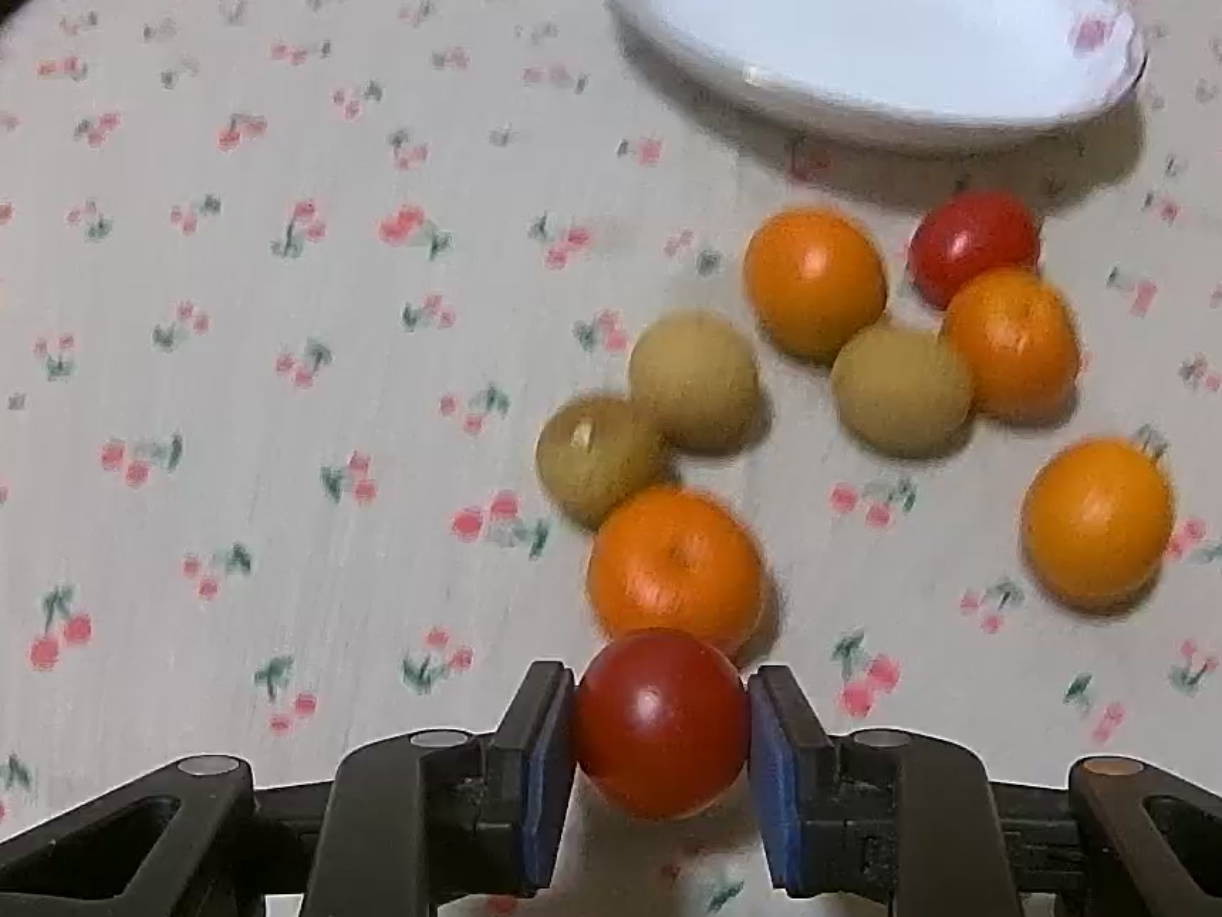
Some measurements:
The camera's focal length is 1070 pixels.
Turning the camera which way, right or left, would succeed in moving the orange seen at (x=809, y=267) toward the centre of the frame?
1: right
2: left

1: right

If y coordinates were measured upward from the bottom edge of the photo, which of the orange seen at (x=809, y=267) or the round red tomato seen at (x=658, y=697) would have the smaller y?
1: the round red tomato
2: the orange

1: the round red tomato

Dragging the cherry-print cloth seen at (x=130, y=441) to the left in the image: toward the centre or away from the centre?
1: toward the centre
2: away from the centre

2: away from the centre

